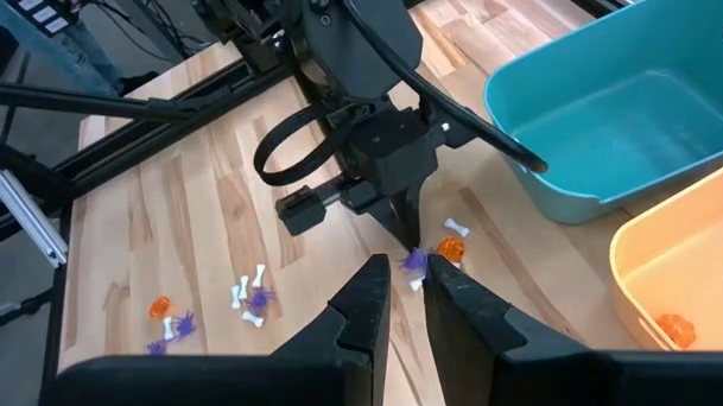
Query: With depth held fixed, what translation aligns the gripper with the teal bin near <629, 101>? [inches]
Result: Right: 9.1in and up: 1.0in.
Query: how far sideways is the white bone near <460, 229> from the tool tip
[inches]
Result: Right: 2.6in.
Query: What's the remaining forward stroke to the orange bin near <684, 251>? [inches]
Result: About 6.5in.
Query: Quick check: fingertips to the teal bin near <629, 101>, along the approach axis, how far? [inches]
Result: About 11.2in.
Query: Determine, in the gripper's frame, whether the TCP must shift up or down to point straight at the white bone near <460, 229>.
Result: Down.
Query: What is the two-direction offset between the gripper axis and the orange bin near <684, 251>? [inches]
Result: Right: 8.8in and down: 3.0in.
